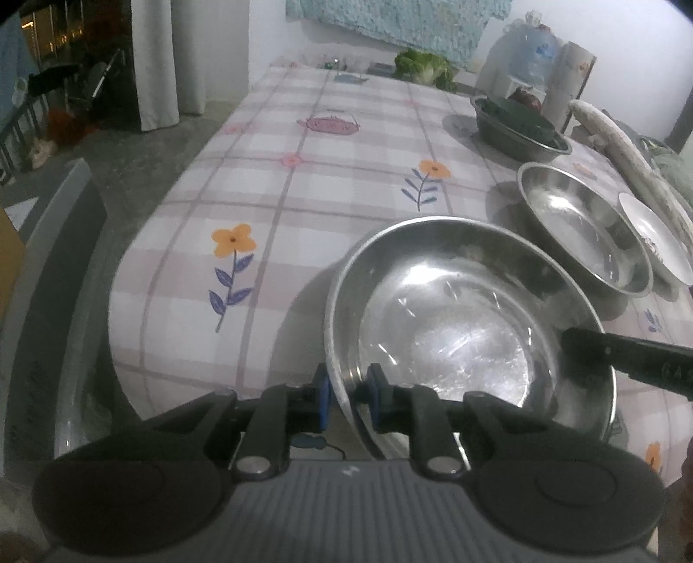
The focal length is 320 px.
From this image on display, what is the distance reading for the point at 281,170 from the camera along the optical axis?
28.8cm

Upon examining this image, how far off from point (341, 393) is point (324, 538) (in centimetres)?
9.3

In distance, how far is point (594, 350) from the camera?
0.162m

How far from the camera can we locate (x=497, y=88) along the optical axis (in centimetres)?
166.5

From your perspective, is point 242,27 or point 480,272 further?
point 242,27

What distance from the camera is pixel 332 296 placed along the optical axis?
0.162 m

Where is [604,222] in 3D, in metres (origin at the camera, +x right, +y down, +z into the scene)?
(0.328, -0.094, 0.313)

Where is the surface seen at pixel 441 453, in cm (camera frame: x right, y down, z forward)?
(2.0, 3.5, 6.4)

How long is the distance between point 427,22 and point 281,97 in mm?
1883

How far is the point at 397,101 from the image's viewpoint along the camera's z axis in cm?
44.9

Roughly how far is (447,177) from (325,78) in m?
0.339

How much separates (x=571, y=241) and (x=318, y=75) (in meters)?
0.495

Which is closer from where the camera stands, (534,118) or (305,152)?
(305,152)

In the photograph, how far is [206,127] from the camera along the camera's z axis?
1.289 meters

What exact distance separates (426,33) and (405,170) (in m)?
2.023

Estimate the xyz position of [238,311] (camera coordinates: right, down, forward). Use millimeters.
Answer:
(-69, 10, 192)

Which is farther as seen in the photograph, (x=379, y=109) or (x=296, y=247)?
(x=379, y=109)

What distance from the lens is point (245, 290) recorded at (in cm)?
20.1

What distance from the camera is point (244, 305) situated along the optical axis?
19.5 cm

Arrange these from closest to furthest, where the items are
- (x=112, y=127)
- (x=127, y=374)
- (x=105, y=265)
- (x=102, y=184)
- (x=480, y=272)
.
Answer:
(x=127, y=374) < (x=480, y=272) < (x=105, y=265) < (x=102, y=184) < (x=112, y=127)

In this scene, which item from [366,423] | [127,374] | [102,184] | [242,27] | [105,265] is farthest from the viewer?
[242,27]

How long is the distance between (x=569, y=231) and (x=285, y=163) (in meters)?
0.321

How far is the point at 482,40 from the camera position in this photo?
4.912ft
